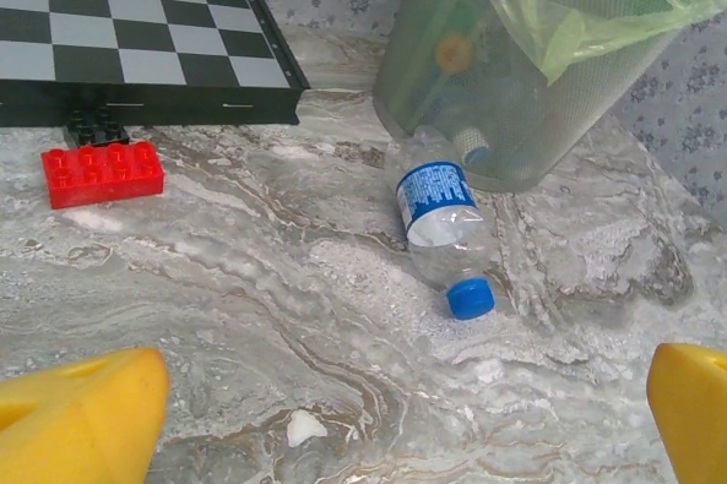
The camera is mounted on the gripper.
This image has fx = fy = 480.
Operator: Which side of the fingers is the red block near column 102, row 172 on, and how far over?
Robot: left: 0.189 meters
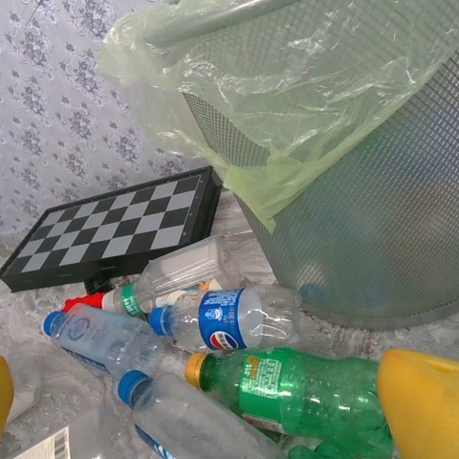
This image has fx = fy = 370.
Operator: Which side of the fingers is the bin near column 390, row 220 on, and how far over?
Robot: right: 0.128 meters
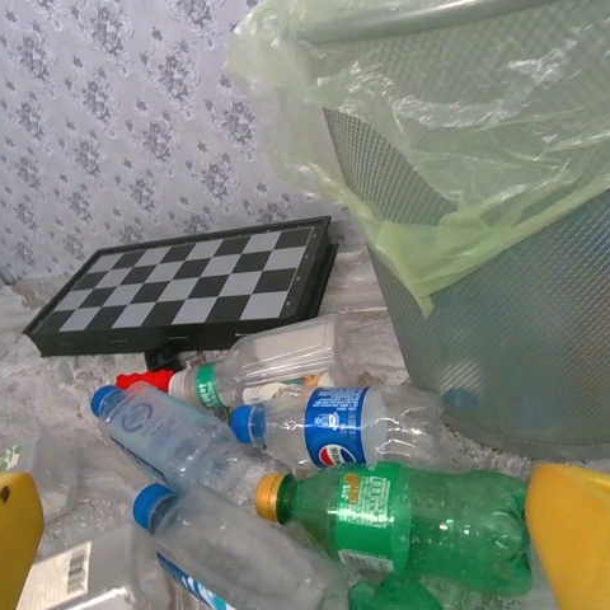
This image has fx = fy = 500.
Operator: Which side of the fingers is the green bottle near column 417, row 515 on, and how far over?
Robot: right: 0.073 meters
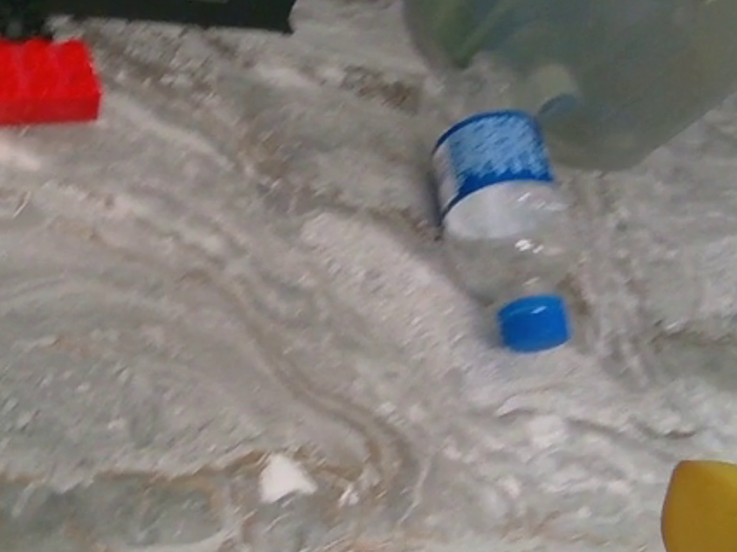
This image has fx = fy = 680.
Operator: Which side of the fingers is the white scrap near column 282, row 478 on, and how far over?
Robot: left: 0.014 meters
